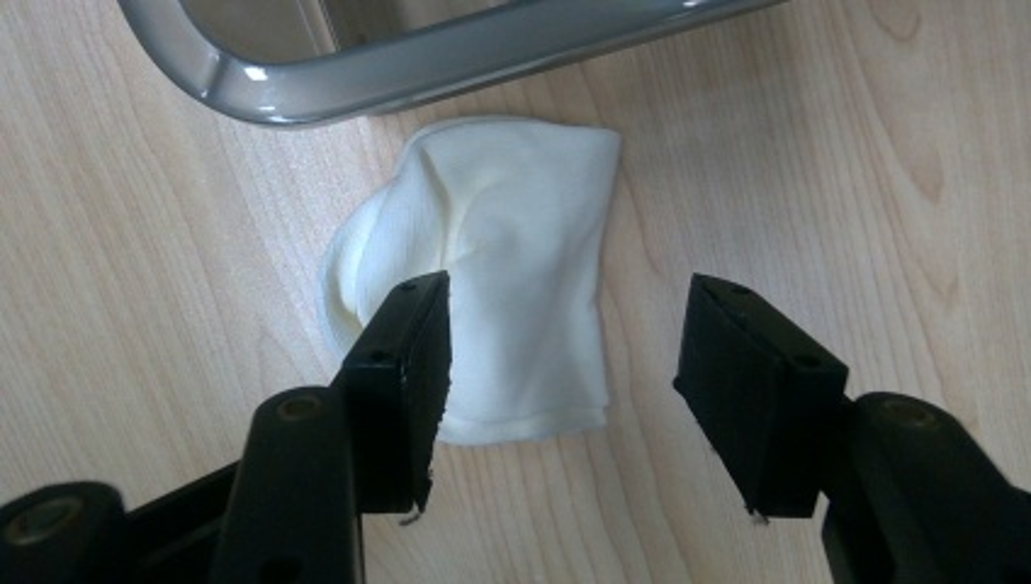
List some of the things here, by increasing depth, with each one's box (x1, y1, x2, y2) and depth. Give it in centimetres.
1. gray plastic container: [119, 0, 781, 127]; 8.5 cm
2. white folded cloth: [321, 117, 620, 445]; 15.7 cm

